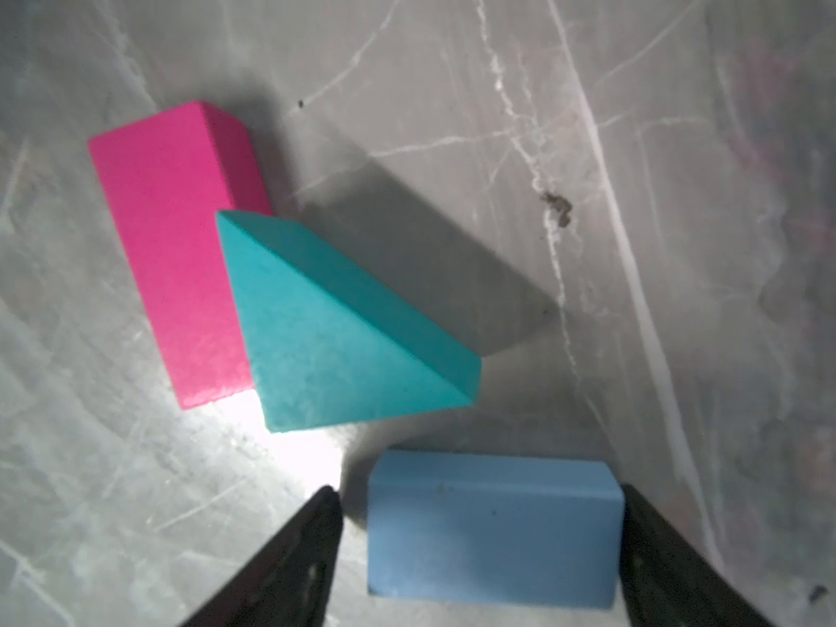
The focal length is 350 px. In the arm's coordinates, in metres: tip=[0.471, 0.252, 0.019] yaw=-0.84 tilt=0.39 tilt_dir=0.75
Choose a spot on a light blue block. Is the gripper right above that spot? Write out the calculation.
Light blue block: pixel (489, 531)
Spot straight below the gripper: (474, 512)
Gap right in the image ≈ 0.003 m
Gap up in the image ≈ 0.004 m
Image right, in the arm's axes = (cos(yaw), sin(yaw)) = (cos(-0.84), sin(-0.84)) = (0.667, -0.745)
Image up, in the arm's axes = (-sin(yaw), cos(yaw)) = (0.745, 0.667)
Move = gap right × image right + gap up × image up = 0.003 × (0.667, -0.745) + 0.004 × (0.745, 0.667) = (0.005, 0.000) m
New position = tip + move = (0.471, 0.252) + (0.005, 0.000) = (0.476, 0.252) m
Length of the move = √(0.005² + 0.000²) = 0.005 m
Lined up (within 0.02 m)? 0.005 < 0.02, so yes
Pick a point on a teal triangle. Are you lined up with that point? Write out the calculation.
Teal triangle: pixel (339, 337)
Spot straight below the gripper: (474, 512)
Gap right in the image ≈ -0.026 m
Gap up in the image ≈ 0.047 m
Image right, in the arm's axes = (cos(yaw), sin(yaw)) = (cos(-0.84), sin(-0.84)) = (0.667, -0.745)
Image up, in the arm's axes = (-sin(yaw), cos(yaw)) = (0.745, 0.667)
Move = gap right × image right + gap up × image up = -0.026 × (0.667, -0.745) + 0.047 × (0.745, 0.667) = (0.018, 0.051) m
New position = tip + move = (0.471, 0.252) + (0.018, 0.051) = (0.489, 0.303) m
Length of the move = √(0.018² + 0.051²) = 0.054 m
Lined up (within 0.02 m)? 0.054 ≥ 0.02, so no
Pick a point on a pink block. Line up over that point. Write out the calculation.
Pink block: pixel (174, 254)
Spot straight below the gripper: (474, 512)
Gap right in the image ≈ -0.066 m
Gap up in the image ≈ 0.062 m
Image right, in the arm's axes = (cos(yaw), sin(yaw)) = (cos(-0.84), sin(-0.84)) = (0.667, -0.745)
Image up, in the arm's axes = (-sin(yaw), cos(yaw)) = (0.745, 0.667)
Move = gap right × image right + gap up × image up = -0.066 × (0.667, -0.745) + 0.062 × (0.745, 0.667) = (0.002, 0.091) m
New position = tip + move = (0.471, 0.252) + (0.002, 0.091) = (0.473, 0.343) m
Length of the move = √(0.002² + 0.091²) = 0.091 m
Lined up already (within 0.02 m)? 0.091 ≥ 0.02, so no
